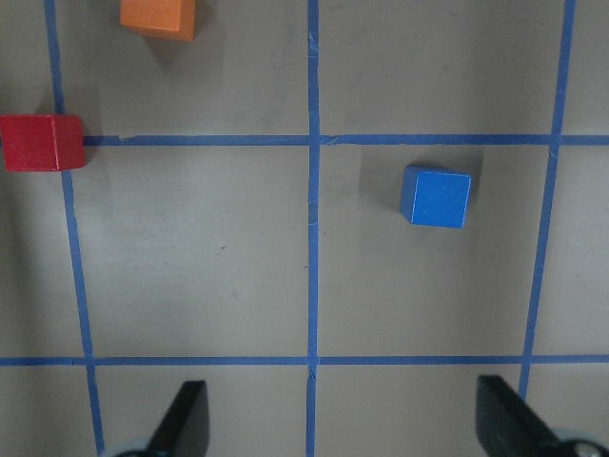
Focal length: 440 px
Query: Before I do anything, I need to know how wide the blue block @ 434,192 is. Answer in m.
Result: 0.060 m.
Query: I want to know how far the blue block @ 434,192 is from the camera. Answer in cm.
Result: 39.8 cm.
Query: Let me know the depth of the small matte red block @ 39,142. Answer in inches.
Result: 15.2 in.
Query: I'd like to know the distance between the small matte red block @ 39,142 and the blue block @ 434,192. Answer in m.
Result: 0.351 m.
